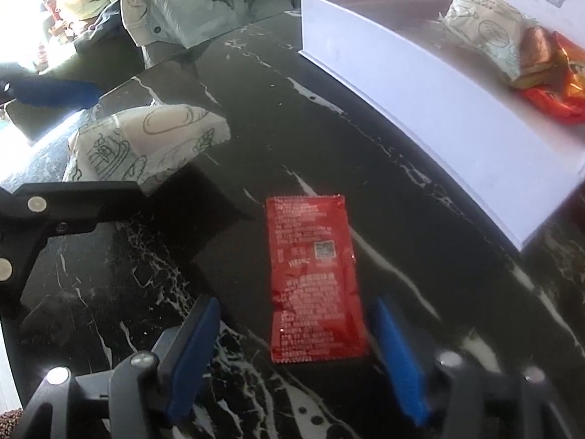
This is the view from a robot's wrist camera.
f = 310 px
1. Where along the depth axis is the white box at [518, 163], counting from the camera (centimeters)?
11.3 centimeters
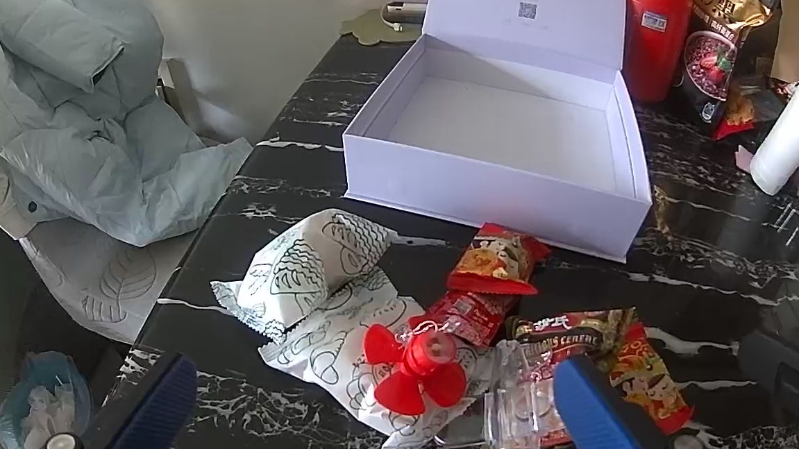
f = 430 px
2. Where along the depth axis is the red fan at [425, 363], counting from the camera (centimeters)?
17.4 centimeters
